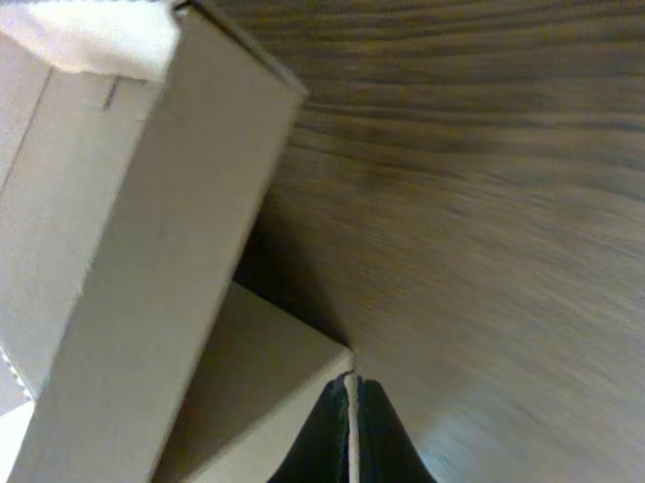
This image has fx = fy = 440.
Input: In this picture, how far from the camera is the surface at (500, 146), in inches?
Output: 4.2 in
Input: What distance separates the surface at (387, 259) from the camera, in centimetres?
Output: 15.3 cm
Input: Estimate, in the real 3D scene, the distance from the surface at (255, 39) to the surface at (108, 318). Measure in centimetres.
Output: 10.9 cm
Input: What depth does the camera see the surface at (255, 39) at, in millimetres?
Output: 156 mm
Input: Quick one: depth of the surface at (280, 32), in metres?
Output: 0.147 m
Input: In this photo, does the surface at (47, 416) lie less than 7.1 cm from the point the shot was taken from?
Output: No
